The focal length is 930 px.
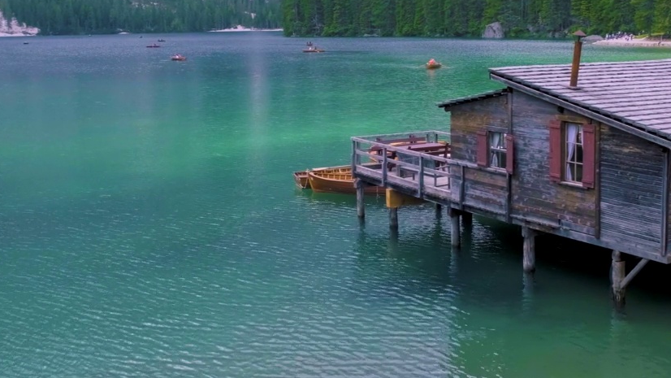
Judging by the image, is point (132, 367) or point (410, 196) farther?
point (410, 196)

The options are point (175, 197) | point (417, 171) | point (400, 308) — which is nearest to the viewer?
point (400, 308)

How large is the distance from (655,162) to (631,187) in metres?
1.01

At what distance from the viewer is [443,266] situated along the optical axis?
103 ft

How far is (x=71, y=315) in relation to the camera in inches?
1095

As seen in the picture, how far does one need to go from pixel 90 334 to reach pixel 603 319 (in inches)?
557

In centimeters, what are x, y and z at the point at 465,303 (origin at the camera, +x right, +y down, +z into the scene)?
(385, 338, 2769)

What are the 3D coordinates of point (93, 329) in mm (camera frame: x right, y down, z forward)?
(-6794, 3933, 26528)

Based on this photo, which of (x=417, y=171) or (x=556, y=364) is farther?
(x=417, y=171)

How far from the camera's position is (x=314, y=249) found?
111 feet

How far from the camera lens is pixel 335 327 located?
25.9 metres

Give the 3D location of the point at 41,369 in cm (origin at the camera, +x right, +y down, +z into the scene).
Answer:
(-741, 453, 2389)

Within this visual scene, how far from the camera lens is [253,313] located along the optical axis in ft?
89.3

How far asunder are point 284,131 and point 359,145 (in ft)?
54.7

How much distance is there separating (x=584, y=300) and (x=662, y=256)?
13.2ft

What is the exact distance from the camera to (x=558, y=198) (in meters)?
26.7

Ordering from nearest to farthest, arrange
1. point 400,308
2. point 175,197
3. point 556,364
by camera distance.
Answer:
1. point 556,364
2. point 400,308
3. point 175,197

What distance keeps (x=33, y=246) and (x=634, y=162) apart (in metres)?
22.2

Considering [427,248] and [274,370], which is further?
[427,248]

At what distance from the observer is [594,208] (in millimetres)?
25495

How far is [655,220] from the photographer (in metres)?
23.9

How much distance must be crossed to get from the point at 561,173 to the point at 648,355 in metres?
5.66

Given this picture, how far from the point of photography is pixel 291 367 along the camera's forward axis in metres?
23.4
